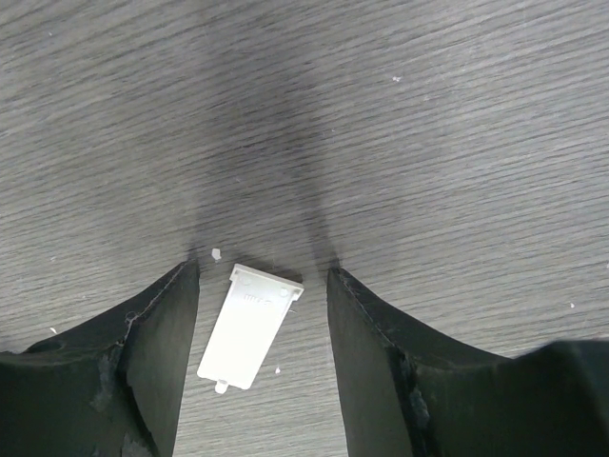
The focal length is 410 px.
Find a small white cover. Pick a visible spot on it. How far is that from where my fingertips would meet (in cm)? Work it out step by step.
Where the fingertips would meet: at (261, 276), depth ~ 14.9 cm
Small white cover: at (249, 328), depth ~ 16.3 cm
Forward = object depth - fingertip depth = 16.3 - 14.9 = 1.4 cm
Right of the fingertips ~ -0.5 cm
Down from the fingertips ~ 2.2 cm
Straight-line distance = sqrt(forward**2 + right**2 + down**2) = sqrt(1.4**2 + (-0.5)**2 + 2.2**2) = 2.7 cm
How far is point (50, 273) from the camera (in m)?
0.16
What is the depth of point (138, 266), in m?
0.15
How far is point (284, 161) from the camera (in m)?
0.13
